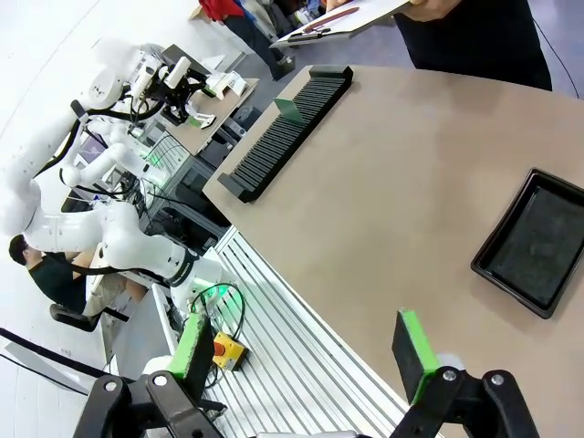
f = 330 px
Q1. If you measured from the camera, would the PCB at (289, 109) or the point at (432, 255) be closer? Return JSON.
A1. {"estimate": "point at (432, 255)"}

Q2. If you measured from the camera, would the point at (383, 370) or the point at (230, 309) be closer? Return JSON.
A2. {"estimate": "point at (383, 370)"}

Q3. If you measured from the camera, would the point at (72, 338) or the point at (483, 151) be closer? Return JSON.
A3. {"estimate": "point at (483, 151)"}

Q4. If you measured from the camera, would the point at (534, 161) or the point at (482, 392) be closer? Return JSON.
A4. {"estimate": "point at (482, 392)"}

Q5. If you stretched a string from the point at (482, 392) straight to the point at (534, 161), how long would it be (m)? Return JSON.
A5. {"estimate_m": 0.501}

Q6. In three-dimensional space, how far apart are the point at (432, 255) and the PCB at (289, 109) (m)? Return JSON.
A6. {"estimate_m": 0.598}

